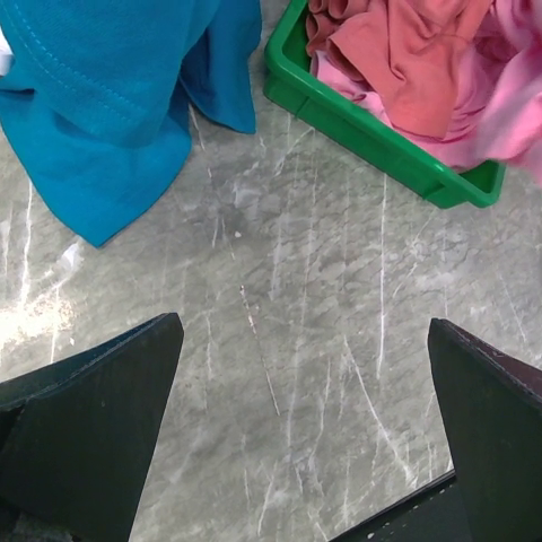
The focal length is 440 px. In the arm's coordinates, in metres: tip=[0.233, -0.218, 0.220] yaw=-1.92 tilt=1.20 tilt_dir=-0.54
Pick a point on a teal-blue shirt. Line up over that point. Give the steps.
Teal-blue shirt: at (97, 102)
Going straight down, the gripper lands at: (189, 362)
Offset right in the picture ≈ -0.073 m
Offset up in the picture ≈ 0.075 m
Picture right, in the arm's axes = (cos(yaw), sin(yaw)) = (cos(-1.92), sin(-1.92)) = (-0.342, -0.940)
Picture up, in the arm's axes = (-sin(yaw), cos(yaw)) = (0.940, -0.342)
Move = offset right · picture right + offset up · picture up = -0.073 · (-0.342, -0.940) + 0.075 · (0.940, -0.342) = (0.095, 0.043) m
Target = tip + move = (0.233, -0.218) + (0.095, 0.043) = (0.328, -0.175) m
Length of the move = √(0.095² + 0.043²) = 0.104 m
Already lined up (within 0.02 m)? 0.104 ≥ 0.02, so no
